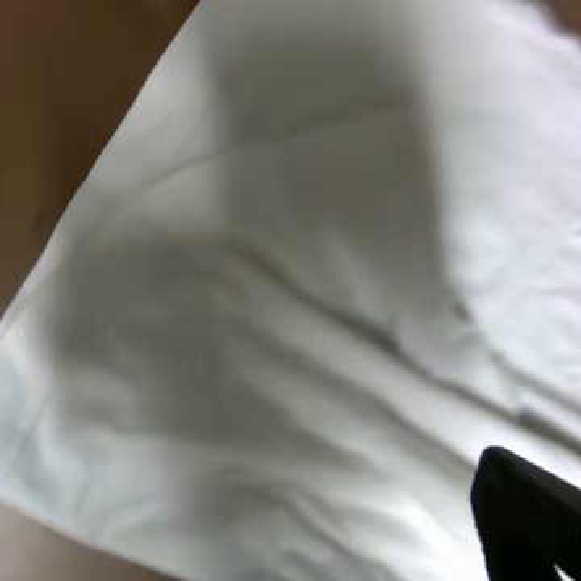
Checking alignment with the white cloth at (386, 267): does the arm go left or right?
Right.

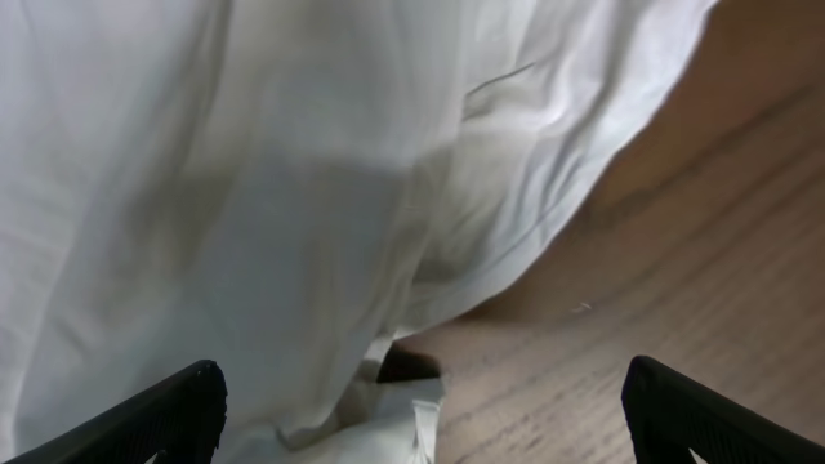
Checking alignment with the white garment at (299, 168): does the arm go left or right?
Left.

